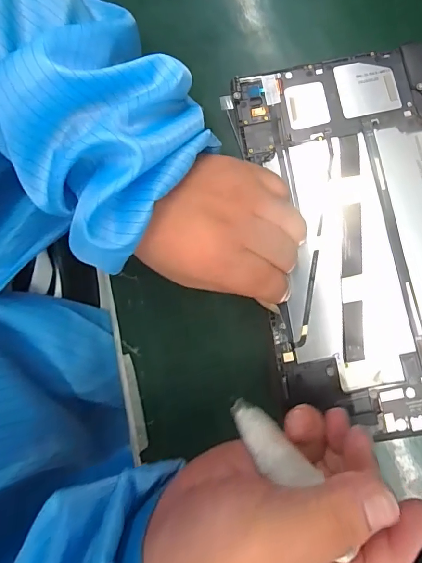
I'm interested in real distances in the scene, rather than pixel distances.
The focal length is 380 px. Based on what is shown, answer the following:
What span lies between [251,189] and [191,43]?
0.547 ft

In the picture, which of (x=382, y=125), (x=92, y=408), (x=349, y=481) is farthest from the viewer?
(x=92, y=408)

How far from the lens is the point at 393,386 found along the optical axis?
0.24 metres

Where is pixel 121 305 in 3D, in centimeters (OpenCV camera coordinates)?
(-5.6, 0.6, 31.4)

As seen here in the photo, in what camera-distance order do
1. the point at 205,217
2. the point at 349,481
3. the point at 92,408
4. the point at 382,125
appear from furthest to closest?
the point at 92,408 → the point at 382,125 → the point at 205,217 → the point at 349,481

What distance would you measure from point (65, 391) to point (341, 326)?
0.18m

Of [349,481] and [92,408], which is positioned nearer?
[349,481]

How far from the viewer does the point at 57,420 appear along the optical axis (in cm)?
29.2

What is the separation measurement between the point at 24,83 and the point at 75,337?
165 millimetres

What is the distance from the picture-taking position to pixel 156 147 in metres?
0.18

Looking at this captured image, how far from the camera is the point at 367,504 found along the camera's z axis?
17.0 centimetres

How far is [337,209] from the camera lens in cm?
23.9

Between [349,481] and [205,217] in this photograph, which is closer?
[349,481]

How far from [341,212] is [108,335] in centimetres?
18.5

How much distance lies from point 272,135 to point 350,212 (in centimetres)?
7.6

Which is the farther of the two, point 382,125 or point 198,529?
point 382,125

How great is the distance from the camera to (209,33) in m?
0.28

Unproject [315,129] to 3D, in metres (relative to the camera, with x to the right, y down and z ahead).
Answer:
(0.073, -0.107, 0.240)

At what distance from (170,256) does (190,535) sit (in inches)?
4.39

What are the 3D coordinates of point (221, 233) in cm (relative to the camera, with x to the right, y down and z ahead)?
(0.8, -2.9, 20.5)

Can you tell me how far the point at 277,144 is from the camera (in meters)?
0.25

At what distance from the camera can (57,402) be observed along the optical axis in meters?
0.29

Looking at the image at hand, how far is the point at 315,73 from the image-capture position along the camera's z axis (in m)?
0.24
